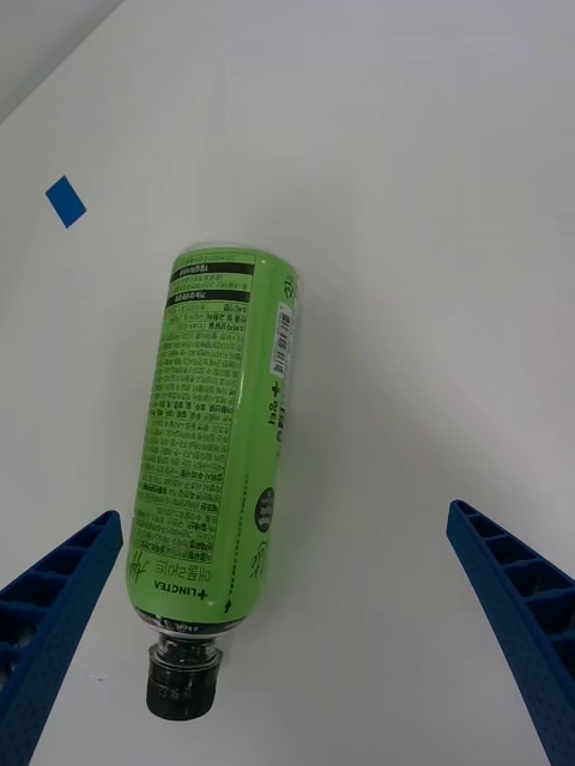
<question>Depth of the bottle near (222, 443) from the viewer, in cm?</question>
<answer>Close to 19.4 centimeters.</answer>
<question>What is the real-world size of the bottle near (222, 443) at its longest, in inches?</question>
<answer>Looks like 8.0 inches.</answer>
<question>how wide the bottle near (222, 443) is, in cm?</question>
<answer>My estimate is 6.0 centimeters.</answer>
